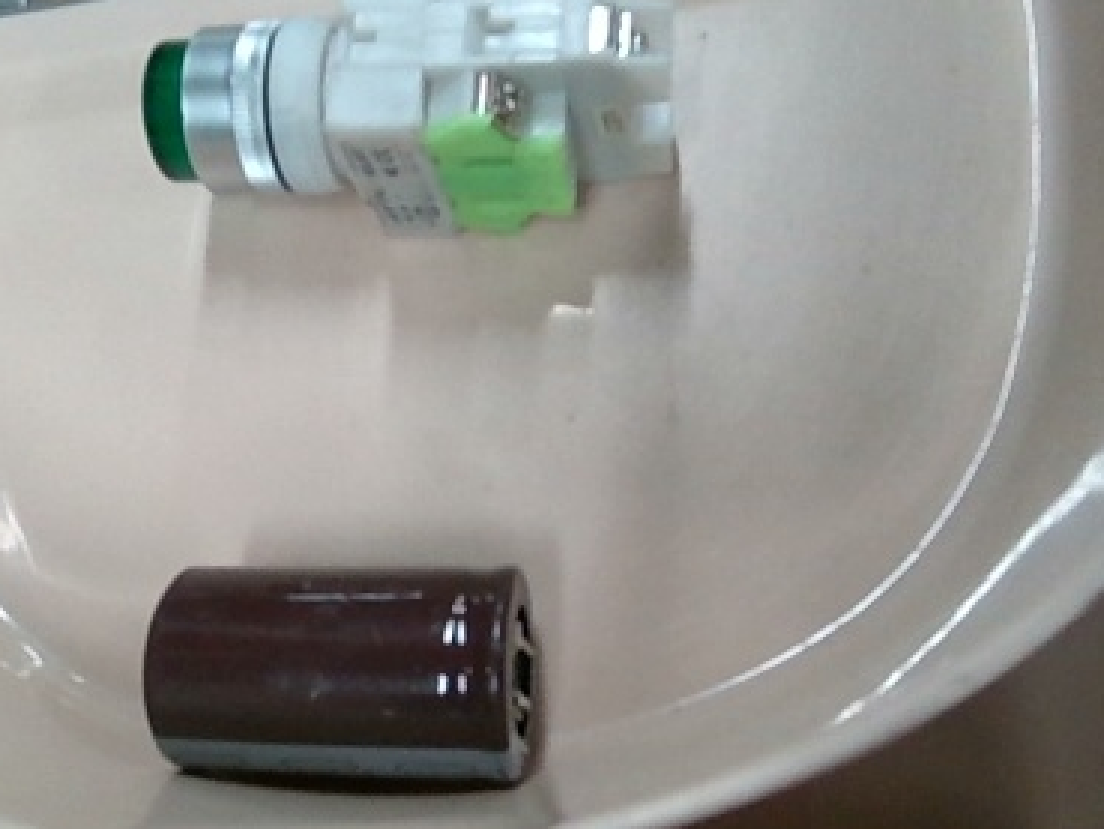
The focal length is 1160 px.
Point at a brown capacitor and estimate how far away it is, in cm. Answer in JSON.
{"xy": [339, 674], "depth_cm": 13.5}
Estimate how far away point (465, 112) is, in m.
0.148
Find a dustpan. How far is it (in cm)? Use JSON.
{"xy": [884, 360], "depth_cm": 15.5}
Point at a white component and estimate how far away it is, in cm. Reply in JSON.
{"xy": [405, 103], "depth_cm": 14.9}
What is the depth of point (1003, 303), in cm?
15.1
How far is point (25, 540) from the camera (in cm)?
18.2
